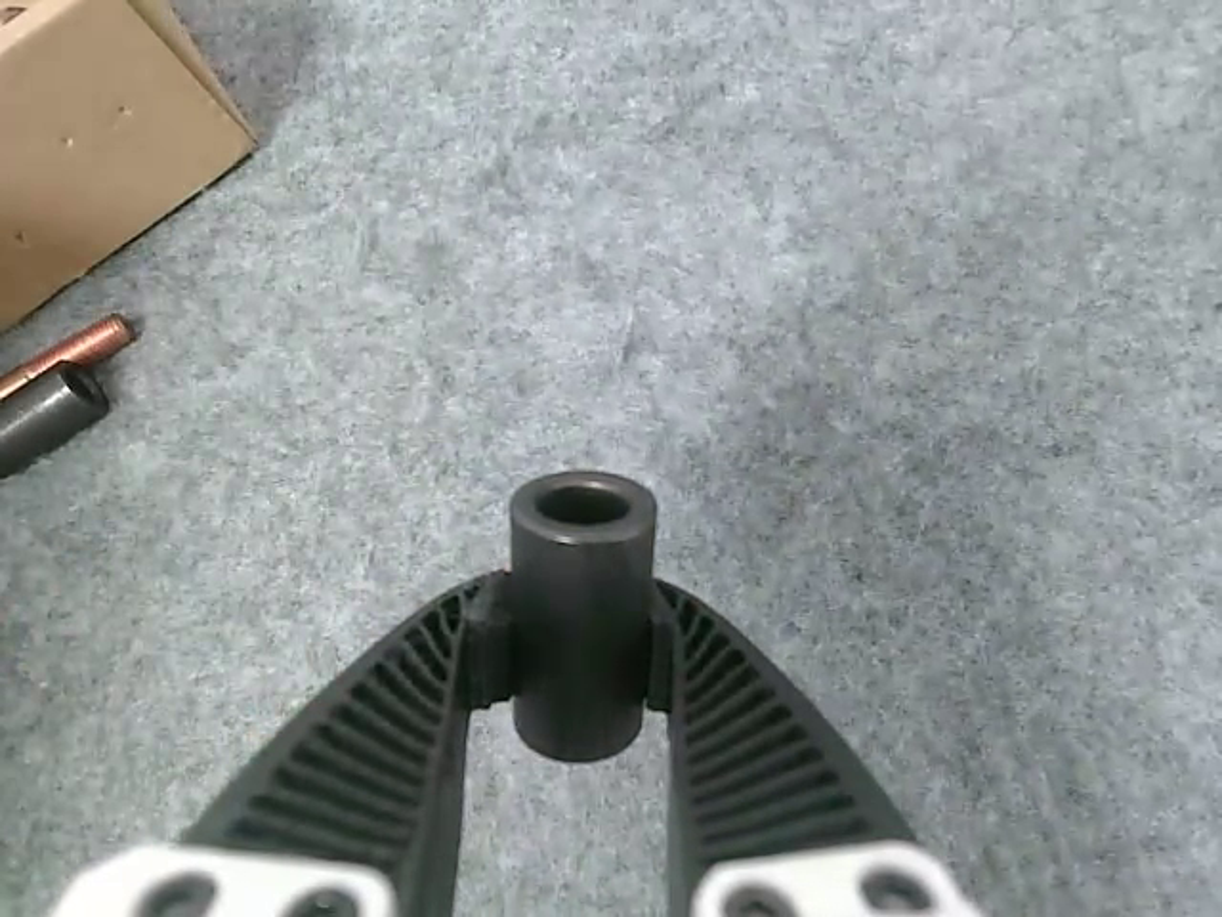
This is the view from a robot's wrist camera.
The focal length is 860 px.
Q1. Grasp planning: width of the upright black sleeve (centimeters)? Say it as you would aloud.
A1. two centimetres

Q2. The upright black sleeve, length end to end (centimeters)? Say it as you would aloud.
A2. four centimetres

